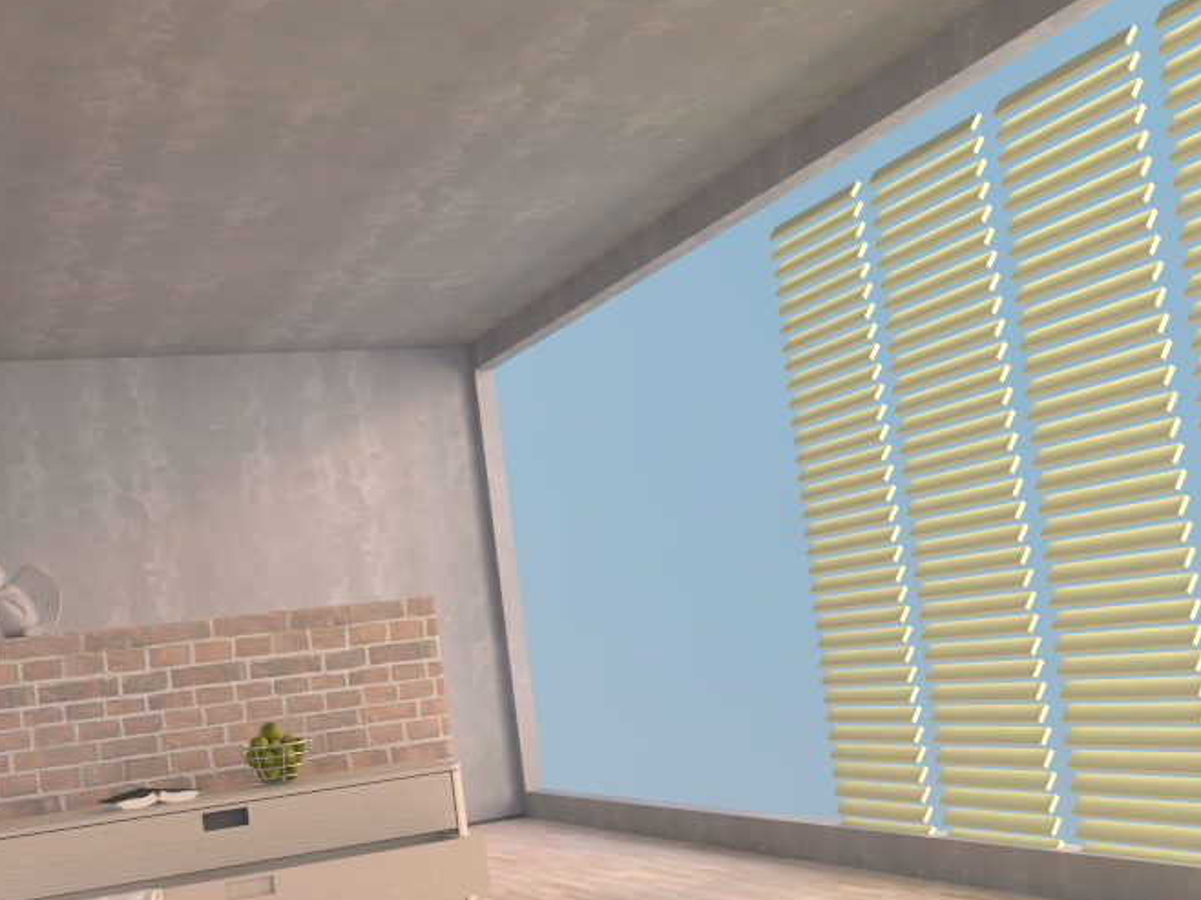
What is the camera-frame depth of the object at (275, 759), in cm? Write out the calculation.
Edges: (244, 759), (305, 759)
Actual span parallel to the image plane ~ 15.4 cm
Span in pixels = 305 - 244 = 61 px
Focal length ~ 1620 px
Depth = focal length * actual span / span in pixels = 1620 * 15.4 / 61 = 409.0 cm
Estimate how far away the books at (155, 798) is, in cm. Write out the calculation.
Edges: (99, 804), (196, 789)
Actual span parallel to the image plane ~ 23.7 cm
Span in pixels = sqrt((196 - 99)**2 + (804 - 789)**2) = 98 px
Depth = focal length * actual span / span in pixels = 1620 * 23.7 / 98 = 391.8 cm
